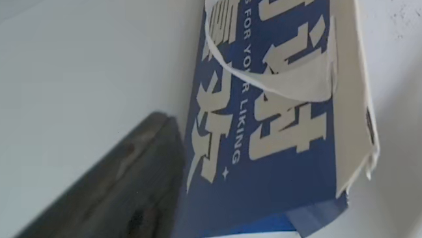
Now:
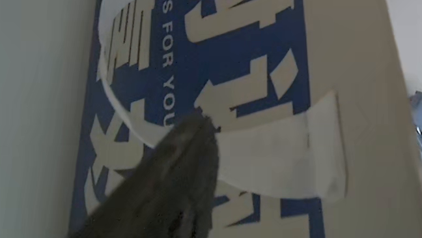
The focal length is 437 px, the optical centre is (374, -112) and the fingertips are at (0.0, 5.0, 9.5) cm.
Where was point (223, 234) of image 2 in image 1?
[276, 136]
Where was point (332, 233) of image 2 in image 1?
[336, 116]
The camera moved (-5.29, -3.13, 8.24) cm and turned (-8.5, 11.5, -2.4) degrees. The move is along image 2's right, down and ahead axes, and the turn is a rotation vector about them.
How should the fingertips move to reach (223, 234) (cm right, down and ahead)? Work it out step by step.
Same point in image 1: (276, 136)
Lens distortion: small
With the camera's turn undone = (276, 136) rotated by (8.5, -11.5, 2.4) degrees = (180, 64)
Parallax in y = 64 − 234 = -170 px
Pixels from centre = 64 − (-112) = 176 px
Depth = (focal length × move down − pixels from centre × move ahead) ÷ parallax = (437 × (-3.13) − 176 × 8.24) ÷ (-170) = (-1367.81 − 1450.24) ÷ (-170) = -2818.05 ÷ (-170) = 16.6 cm
Right of the camera ≈ -5.7 cm
Down from the camera ≈ 12.3 cm
From the fingertips = (right, down, depth) − fingertips = (-5.7, 12.3, 16.6) − (0.0, 5.0, 9.5) = (-5.7, 7.3, 7.1) cm
Between the fingers? no
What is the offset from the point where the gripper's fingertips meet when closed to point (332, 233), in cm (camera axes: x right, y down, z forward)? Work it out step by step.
Same point in image 1: (336, 116)
Lens distortion: small
With the camera's turn undone = (336, 116) rotated by (8.5, -11.5, 2.4) degrees = (242, 42)
Parallax in y = 42 − 233 = -191 px
Pixels from centre = 42 − (-112) = 154 px
Depth = (focal length × move down − pixels from centre × move ahead) ÷ parallax = (437 × (-3.13) − 154 × 8.24) ÷ (-191) = (-1367.81 − 1268.96) ÷ (-191) = -2636.77 ÷ (-191) = 13.8 cm
Right of the camera ≈ -1.3 cm
Down from the camera ≈ 10.2 cm
From the fingertips = (right, down, depth) − fingertips = (-1.3, 10.2, 13.8) − (0.0, 5.0, 9.5) = (-1.3, 5.2, 4.3) cm
Between the fingers? no
